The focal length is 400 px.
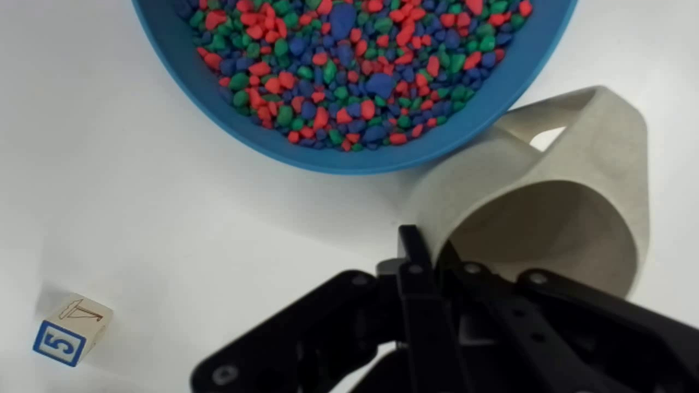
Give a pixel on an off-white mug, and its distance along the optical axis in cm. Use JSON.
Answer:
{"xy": [606, 148], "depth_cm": 14.2}

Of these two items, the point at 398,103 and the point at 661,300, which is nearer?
the point at 398,103

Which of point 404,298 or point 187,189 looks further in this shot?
point 187,189

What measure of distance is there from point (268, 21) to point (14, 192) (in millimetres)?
215

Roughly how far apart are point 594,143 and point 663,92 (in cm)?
13.9

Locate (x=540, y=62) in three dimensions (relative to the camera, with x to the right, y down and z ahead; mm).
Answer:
(73, -53, 156)

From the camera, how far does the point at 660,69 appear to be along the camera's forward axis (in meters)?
0.229

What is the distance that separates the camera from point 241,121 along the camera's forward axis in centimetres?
18.3

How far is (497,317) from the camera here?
0.318 ft

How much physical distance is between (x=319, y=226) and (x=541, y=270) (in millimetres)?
162

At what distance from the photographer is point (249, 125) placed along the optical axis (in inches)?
7.23

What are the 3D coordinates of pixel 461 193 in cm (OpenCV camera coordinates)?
(4.0, -0.2, 14.6)

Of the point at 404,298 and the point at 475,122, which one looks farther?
the point at 475,122

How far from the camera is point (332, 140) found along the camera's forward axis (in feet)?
0.600

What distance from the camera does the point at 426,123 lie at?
0.182 meters

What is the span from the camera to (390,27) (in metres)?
0.181

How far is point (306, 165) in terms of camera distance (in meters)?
0.178

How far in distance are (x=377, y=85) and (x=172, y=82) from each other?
0.129 meters
